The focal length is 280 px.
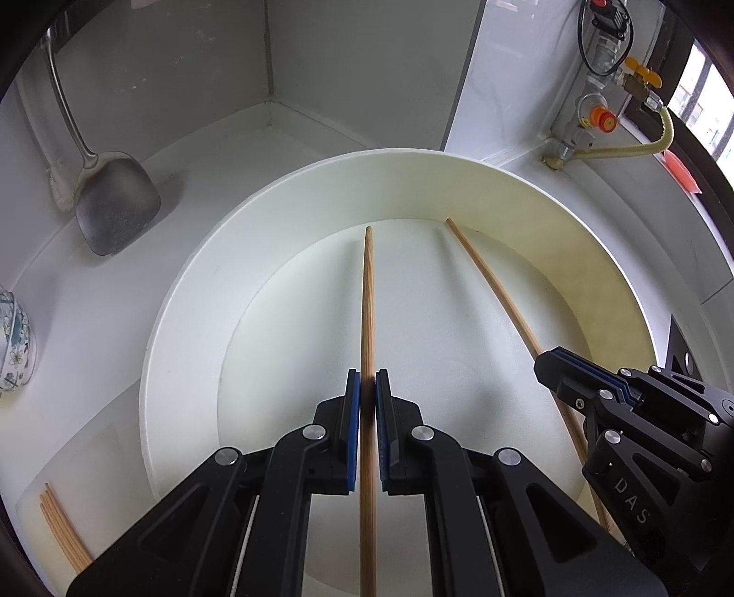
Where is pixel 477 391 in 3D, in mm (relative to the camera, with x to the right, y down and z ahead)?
(65, 49, 151)

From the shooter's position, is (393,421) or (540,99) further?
(540,99)

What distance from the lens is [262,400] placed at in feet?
0.459

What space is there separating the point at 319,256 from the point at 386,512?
0.159 metres

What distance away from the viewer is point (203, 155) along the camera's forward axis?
0.270 m

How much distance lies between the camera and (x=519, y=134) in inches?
9.66

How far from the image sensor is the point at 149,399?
0.084 metres

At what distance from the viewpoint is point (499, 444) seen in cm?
13.6

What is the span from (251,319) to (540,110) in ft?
1.240

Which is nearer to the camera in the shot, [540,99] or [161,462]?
[161,462]

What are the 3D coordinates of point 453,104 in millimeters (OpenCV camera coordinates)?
(56, -132, 143)

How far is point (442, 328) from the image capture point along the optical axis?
0.547ft

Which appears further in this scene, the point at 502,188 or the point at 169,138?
the point at 169,138

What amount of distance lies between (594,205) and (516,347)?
0.336 meters

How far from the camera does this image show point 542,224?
0.172m

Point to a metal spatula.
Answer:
[117, 202]

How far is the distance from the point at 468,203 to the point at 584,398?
15.2cm

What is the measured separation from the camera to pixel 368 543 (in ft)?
0.273
